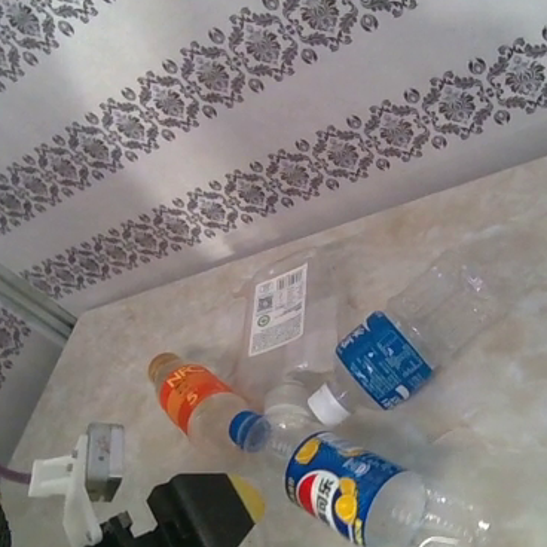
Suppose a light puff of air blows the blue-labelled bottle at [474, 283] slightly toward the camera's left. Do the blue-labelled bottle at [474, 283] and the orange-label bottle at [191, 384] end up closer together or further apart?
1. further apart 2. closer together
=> 2.
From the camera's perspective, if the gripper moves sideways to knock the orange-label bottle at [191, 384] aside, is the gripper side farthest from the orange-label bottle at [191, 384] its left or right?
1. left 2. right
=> 2.
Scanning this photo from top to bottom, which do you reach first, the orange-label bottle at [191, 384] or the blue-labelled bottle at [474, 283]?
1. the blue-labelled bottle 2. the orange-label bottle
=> 1.
